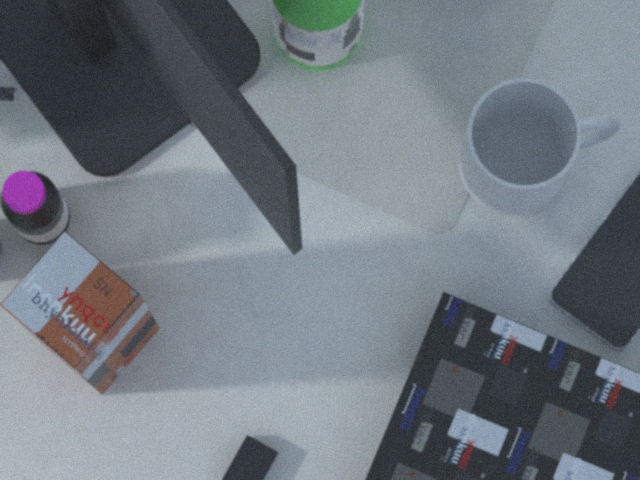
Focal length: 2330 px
What's the camera's distance to the bottle at (34, 207) (centimetres)? Write numbers in words.
One hundred sixty-nine centimetres.
the depth at the box at (82, 312) (centimetres)? Write numbers in words.
One hundred sixty centimetres.
What's the depth of point (548, 106) in this frame (centimetres)? Write numbers in words.
One hundred seventy-six centimetres.
Is distance camera to point (180, 91) smaller than 100 centimetres?
No.
What is the depth value of point (241, 459) (centimetres)? Write numbers in words.
One hundred seventy-seven centimetres.
I'm wondering how far the box at (82, 312) is from the bottle at (34, 207). Report lengths in centimetres. Write numbers in words.
Thirteen centimetres.
Give the 3D distance separating point (548, 106) and point (227, 343). Report lengths in centimetres. Write numbers in words.
Thirty-one centimetres.
